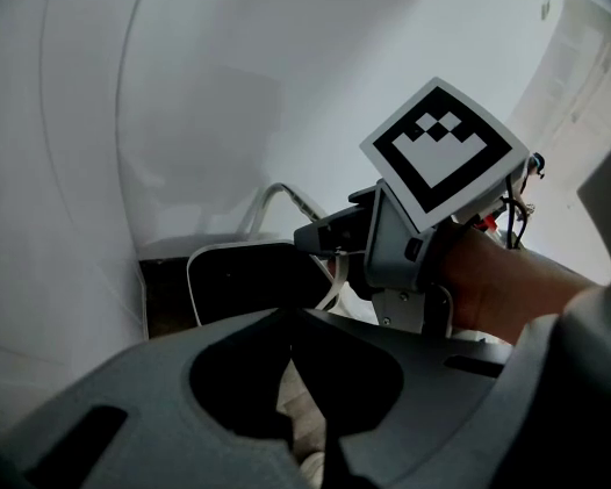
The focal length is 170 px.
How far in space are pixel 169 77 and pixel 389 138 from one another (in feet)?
0.615

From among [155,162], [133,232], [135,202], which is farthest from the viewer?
[133,232]

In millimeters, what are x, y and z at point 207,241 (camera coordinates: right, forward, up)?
(-189, 307, 4)

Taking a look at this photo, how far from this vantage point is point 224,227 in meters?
0.298

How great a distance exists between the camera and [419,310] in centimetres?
11.1

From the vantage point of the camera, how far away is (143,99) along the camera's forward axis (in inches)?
3.36

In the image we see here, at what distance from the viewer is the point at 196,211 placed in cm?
23.5

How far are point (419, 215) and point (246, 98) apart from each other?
18.9 cm

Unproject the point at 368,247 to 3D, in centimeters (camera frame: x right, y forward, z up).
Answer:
(3.9, 10.7, -0.3)

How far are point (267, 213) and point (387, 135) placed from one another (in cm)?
26.4

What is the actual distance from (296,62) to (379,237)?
19.1 centimetres

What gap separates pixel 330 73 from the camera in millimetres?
149

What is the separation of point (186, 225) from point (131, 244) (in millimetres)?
98

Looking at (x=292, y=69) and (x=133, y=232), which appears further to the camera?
(x=133, y=232)

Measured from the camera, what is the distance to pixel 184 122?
126mm

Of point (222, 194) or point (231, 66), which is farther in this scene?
point (222, 194)

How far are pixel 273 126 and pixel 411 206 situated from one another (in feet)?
0.600

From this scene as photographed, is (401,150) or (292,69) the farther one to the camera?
(292,69)

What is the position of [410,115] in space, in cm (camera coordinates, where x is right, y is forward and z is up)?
(6.2, 7.7, 7.1)

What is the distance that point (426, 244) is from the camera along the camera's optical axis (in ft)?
0.275

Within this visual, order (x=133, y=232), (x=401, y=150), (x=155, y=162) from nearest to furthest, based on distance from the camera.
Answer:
(x=401, y=150) < (x=155, y=162) < (x=133, y=232)

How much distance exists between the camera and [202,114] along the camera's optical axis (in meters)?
0.130

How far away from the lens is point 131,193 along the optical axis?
152 millimetres
